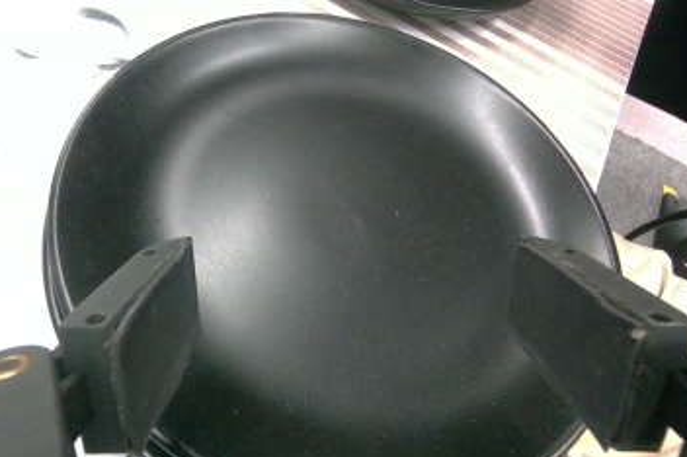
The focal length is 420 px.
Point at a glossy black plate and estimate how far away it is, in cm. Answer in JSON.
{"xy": [295, 139], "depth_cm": 19.0}
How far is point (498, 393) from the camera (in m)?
0.144
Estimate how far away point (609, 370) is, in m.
0.070
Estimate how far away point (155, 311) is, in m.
0.073
